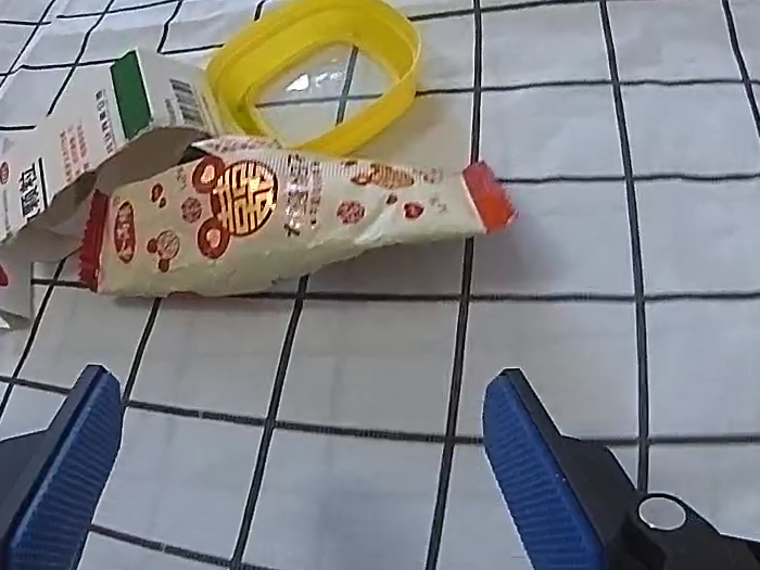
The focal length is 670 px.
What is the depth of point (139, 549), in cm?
15.6
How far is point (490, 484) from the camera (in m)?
0.14
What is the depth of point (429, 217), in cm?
16.0
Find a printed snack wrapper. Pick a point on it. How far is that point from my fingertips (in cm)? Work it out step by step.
Where the fingertips would meet: pixel (308, 392), depth ≈ 12.9 cm
Printed snack wrapper: pixel (251, 213), depth ≈ 17.7 cm
Forward = object depth - fingertip depth = 17.7 - 12.9 = 4.8 cm
Right of the fingertips ≈ -1.5 cm
Down from the fingertips ≈ -3.5 cm
Distance = √(forward² + right² + down²) = √(4.8² + (-1.5)² + (-3.5)²) = 6.1 cm
